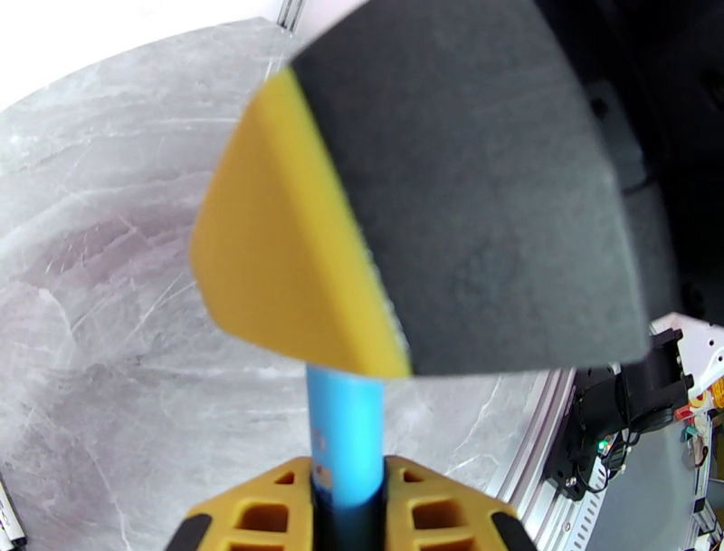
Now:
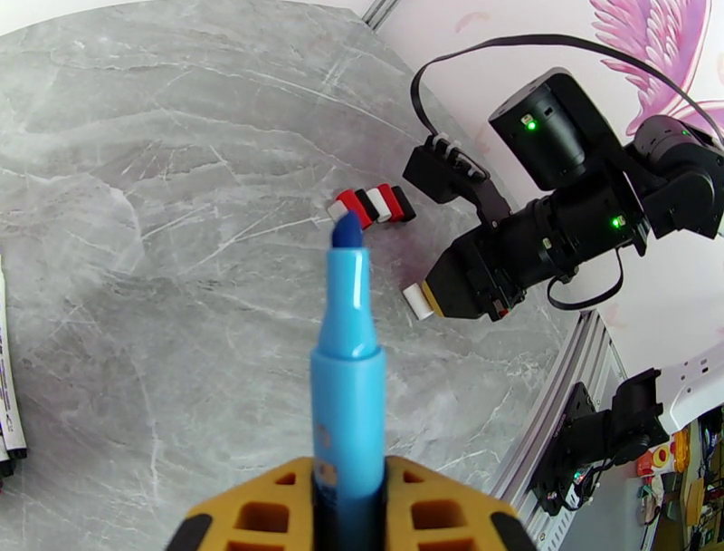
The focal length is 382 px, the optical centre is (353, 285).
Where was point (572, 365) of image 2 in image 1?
hidden
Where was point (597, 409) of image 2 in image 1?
[615, 369]
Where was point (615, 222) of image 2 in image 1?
moved
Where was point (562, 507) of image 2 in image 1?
[586, 492]
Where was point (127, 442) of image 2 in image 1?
[99, 519]
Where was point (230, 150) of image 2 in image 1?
[139, 215]
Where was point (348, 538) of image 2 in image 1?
on the gripper
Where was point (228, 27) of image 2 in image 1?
[129, 82]
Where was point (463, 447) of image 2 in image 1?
[449, 461]
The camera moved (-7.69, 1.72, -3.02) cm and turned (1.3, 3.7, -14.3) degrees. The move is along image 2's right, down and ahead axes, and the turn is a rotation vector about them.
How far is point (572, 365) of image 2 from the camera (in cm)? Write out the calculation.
In image 1: hidden, so can't triangulate
Estimated depth ≈ 47.0 cm
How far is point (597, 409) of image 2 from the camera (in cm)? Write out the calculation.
In image 1: (615, 369)
Lens distortion: too large to triangulate
Estimated depth ≈ 46.7 cm
